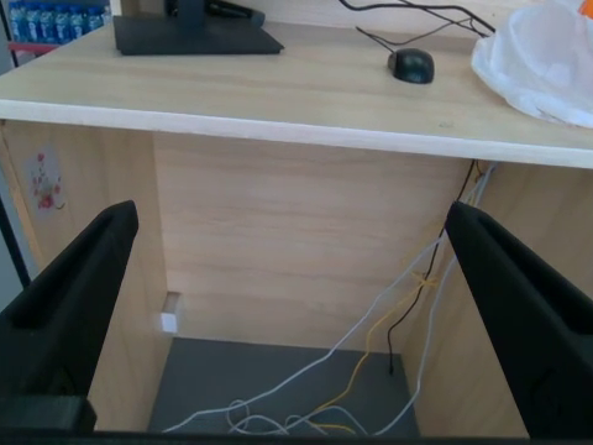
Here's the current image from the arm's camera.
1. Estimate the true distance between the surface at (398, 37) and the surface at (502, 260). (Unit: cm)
71.3
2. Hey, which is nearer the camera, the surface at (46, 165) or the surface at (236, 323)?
surface at (46, 165)
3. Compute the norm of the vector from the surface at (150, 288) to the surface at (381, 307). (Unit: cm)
63.1
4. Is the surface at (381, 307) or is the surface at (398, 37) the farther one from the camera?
surface at (381, 307)
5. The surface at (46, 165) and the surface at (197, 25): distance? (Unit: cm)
29.5
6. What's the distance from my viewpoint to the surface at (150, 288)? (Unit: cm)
92.3
